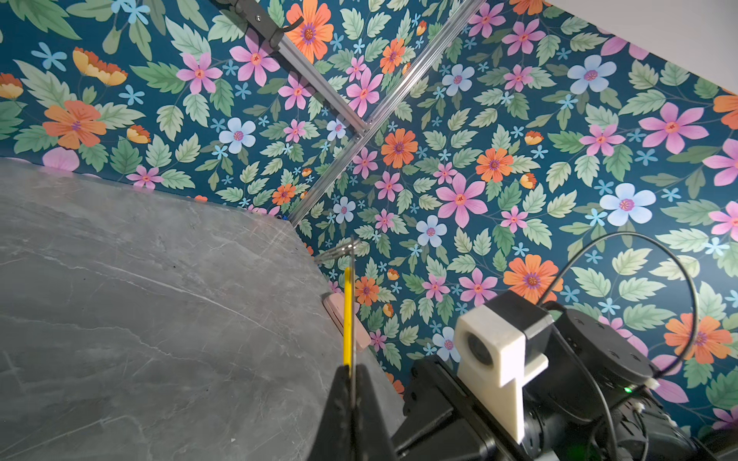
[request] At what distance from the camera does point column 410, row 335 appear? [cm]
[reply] 76.6 centimeters.
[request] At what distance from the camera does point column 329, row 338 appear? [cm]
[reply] 64.6 centimeters.
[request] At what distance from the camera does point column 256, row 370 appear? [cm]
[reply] 44.7 centimeters.
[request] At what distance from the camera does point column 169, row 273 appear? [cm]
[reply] 45.2 centimeters.
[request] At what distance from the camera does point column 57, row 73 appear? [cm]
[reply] 37.7 centimeters.
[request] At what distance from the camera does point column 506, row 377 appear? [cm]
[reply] 14.3 centimeters.
